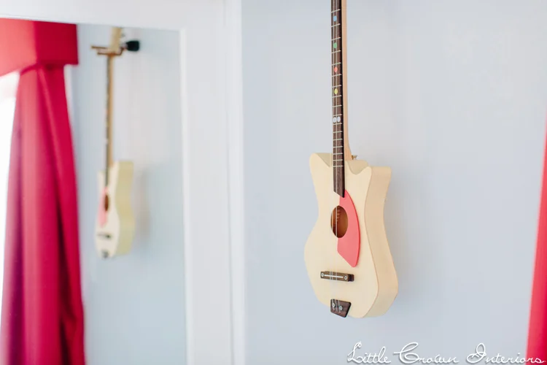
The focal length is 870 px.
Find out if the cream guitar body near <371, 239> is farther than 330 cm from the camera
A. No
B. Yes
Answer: A.
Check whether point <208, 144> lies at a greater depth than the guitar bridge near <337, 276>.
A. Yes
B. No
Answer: A.
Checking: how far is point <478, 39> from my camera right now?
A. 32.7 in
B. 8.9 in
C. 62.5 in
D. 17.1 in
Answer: C.
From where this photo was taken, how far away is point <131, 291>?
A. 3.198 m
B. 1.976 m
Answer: B.
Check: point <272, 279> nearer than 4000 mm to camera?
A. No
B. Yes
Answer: B.
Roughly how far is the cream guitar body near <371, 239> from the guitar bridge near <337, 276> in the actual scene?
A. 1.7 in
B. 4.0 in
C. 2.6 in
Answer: B.
